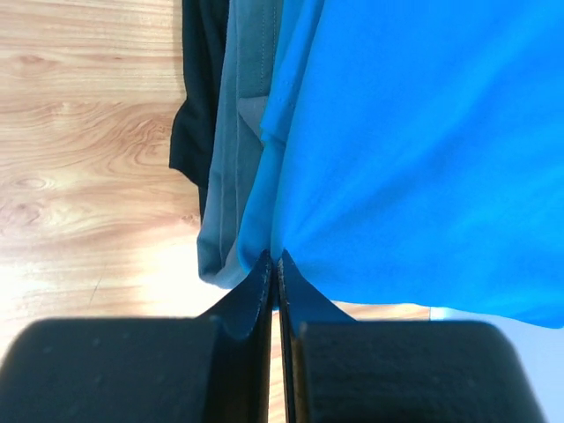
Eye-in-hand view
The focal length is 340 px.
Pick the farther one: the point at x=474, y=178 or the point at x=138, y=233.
The point at x=138, y=233
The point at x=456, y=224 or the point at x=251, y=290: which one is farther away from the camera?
The point at x=456, y=224
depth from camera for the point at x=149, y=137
21.0 cm
